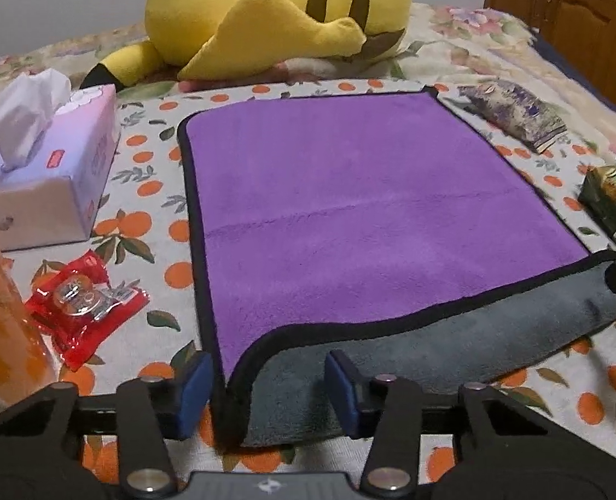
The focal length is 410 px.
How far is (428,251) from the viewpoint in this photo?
263mm

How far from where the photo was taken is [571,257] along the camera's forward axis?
0.276 m

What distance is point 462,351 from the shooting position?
0.200 m

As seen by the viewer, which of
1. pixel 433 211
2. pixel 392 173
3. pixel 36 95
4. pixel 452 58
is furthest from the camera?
pixel 452 58

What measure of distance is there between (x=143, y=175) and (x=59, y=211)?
96 millimetres

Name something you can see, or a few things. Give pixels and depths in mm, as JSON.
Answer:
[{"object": "purple towel", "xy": [366, 216], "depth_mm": 286}, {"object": "red snack packet", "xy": [85, 303], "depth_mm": 206}, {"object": "tissue box", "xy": [49, 172], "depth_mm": 220}]

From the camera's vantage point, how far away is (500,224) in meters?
0.296

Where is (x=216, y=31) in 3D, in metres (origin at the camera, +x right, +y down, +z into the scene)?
(-0.102, -0.259, 0.423)

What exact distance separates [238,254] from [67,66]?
60.3cm

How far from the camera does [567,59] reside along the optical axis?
126.2cm

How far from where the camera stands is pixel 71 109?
282mm

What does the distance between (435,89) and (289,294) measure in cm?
39.1

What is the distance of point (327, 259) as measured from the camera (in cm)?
25.1

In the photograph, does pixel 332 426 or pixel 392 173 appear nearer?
pixel 332 426

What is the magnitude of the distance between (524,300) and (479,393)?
0.163 meters

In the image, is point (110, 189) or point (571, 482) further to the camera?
point (110, 189)

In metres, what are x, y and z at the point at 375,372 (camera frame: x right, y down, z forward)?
(0.032, 0.057, 0.184)

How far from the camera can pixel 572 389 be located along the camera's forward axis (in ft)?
0.643
